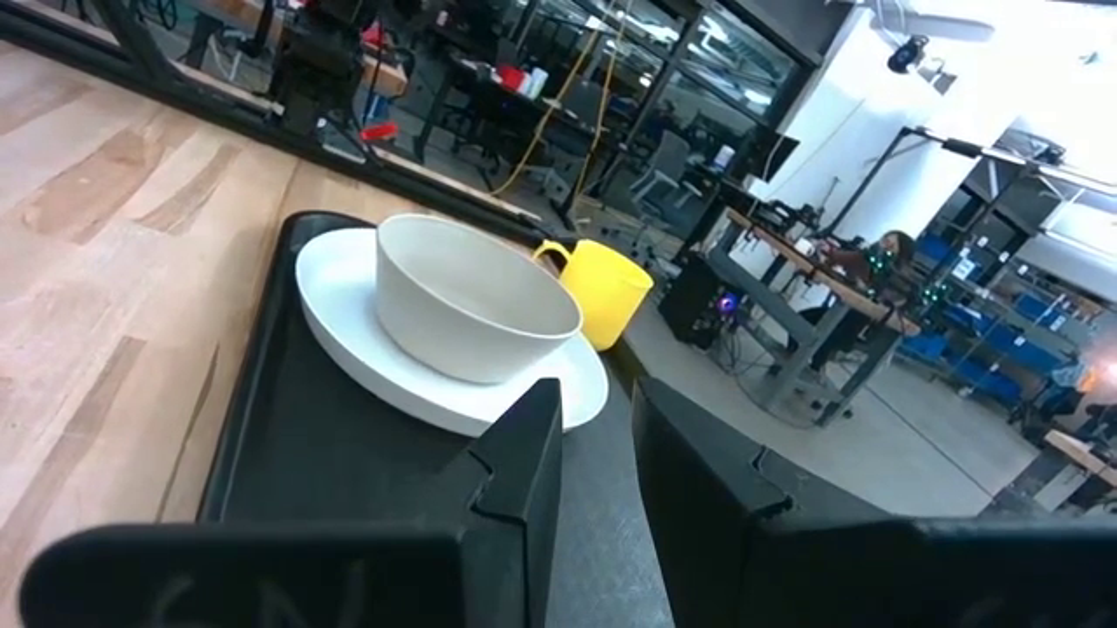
What's the actual width across the bowl (cm)? Answer in JSON.
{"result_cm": 13}
